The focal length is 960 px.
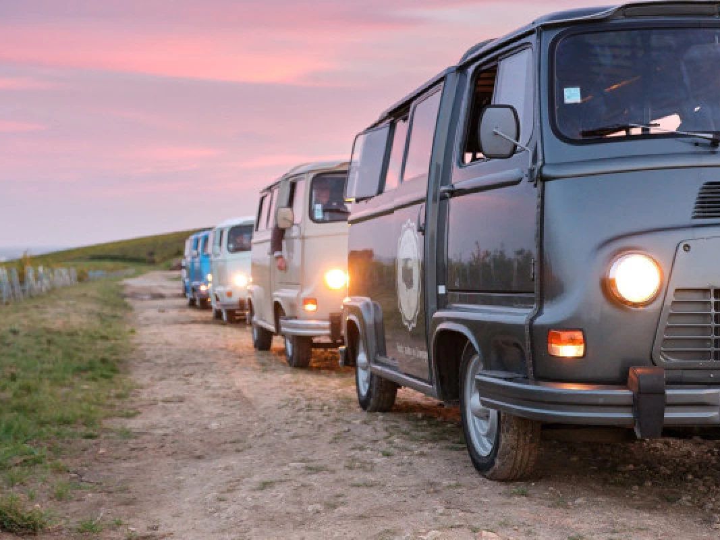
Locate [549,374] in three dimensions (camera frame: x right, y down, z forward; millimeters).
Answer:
(965, 534, 4910)

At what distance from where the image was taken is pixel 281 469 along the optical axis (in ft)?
21.9

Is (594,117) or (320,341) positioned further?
(320,341)

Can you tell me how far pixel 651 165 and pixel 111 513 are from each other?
12.2 ft

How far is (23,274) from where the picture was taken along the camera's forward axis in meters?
39.1

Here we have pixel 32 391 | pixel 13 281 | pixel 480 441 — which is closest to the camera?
pixel 480 441

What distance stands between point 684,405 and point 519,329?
906mm

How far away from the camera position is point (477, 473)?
19.9ft

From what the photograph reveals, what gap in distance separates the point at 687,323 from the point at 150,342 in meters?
14.0

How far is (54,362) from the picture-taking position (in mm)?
13281

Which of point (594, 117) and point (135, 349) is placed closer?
point (594, 117)

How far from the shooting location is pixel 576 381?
4.81 metres

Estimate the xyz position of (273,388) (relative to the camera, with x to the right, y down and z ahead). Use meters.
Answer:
(-0.98, 1.35, 10.92)

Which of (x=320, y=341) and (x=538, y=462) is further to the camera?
(x=320, y=341)

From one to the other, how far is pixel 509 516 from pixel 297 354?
7.67 meters

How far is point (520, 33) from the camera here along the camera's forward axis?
17.9 feet

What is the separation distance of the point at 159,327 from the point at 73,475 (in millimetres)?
14533

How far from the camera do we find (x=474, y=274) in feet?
19.2

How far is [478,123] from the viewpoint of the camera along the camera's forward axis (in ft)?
18.6

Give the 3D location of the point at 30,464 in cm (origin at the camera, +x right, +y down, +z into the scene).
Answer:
(-247, 146, 718)

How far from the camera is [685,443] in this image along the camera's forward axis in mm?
6742

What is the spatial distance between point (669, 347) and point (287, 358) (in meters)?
8.71

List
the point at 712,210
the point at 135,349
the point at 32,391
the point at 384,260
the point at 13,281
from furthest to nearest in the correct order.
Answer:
the point at 13,281 > the point at 135,349 > the point at 32,391 > the point at 384,260 > the point at 712,210
